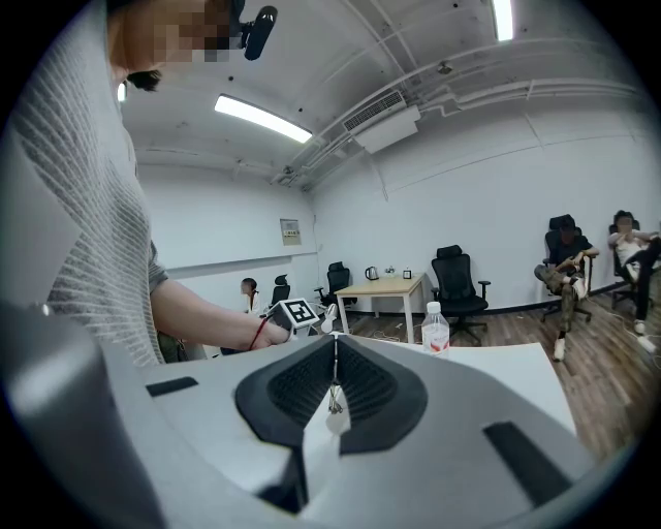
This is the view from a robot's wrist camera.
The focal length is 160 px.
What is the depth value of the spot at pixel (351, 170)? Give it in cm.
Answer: 284.1
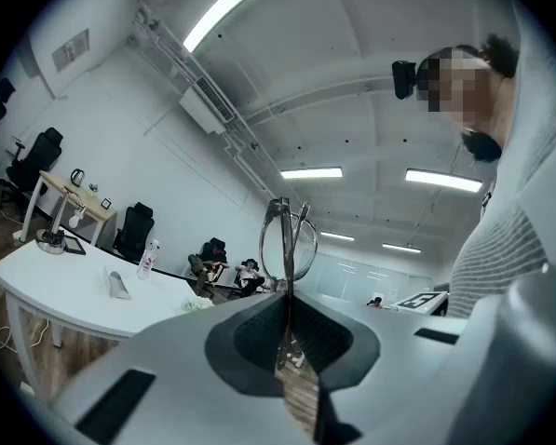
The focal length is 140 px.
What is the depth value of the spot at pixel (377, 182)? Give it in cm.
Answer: 276.7
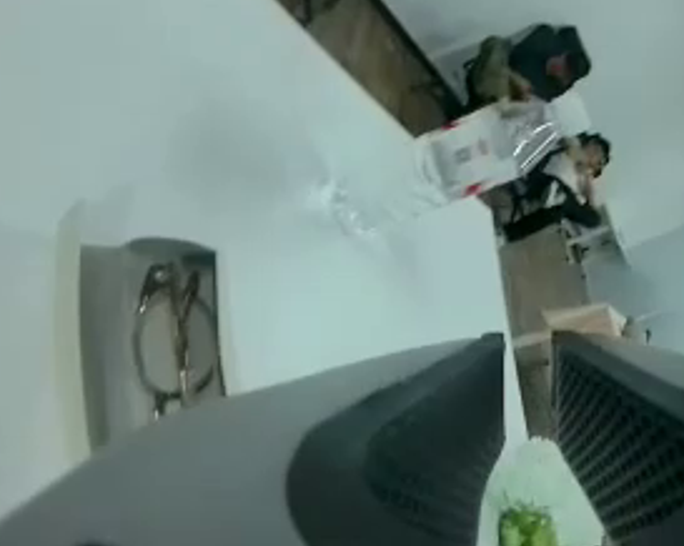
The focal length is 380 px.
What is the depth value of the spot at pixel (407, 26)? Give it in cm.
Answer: 213.7
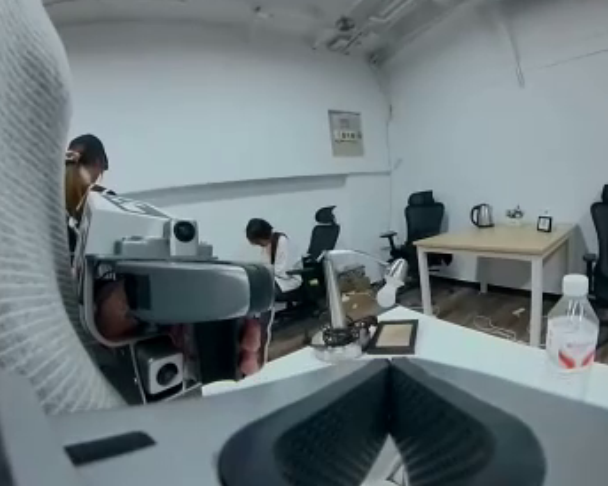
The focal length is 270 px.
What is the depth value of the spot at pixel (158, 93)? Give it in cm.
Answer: 226.8
